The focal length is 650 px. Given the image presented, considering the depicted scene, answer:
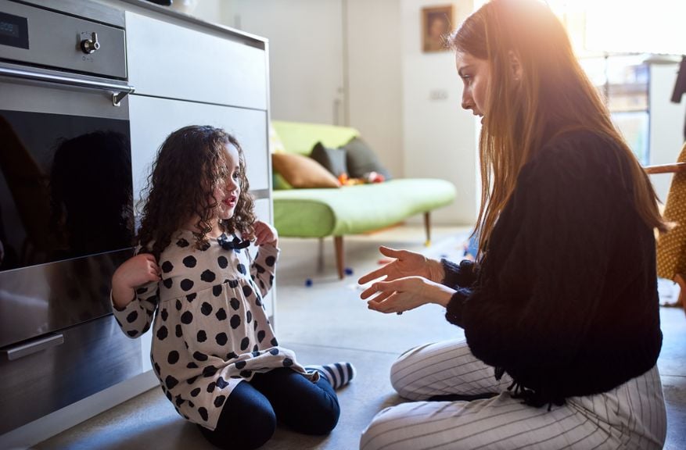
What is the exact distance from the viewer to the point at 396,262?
1304 mm

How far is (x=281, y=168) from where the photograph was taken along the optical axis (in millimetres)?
3650

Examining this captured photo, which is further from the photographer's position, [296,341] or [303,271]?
[303,271]

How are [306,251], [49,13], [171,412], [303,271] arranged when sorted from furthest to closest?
1. [306,251]
2. [303,271]
3. [171,412]
4. [49,13]

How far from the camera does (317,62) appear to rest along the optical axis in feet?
19.8

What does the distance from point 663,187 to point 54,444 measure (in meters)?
5.29

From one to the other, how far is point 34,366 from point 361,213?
7.15 ft

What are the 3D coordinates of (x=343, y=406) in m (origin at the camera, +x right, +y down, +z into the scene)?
(0.00, 0.44, 1.58)

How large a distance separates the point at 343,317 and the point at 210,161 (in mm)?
1270

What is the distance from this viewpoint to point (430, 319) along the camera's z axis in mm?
2465

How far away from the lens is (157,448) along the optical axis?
1.36m

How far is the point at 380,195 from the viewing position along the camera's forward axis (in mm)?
3736

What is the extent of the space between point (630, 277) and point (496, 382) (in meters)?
0.56

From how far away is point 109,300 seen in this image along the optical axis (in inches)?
58.6

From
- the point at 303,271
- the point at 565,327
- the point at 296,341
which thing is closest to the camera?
the point at 565,327

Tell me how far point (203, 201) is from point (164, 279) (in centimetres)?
18

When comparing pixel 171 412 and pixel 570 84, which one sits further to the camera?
pixel 171 412

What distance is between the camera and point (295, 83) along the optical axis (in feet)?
20.0

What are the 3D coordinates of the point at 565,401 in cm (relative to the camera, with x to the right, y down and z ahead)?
(35, 28, 103)

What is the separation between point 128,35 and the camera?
150 centimetres

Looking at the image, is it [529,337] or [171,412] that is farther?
[171,412]

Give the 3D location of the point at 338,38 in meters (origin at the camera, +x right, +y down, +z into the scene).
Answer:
(-0.04, -1.71, 5.97)

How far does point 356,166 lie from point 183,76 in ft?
9.77
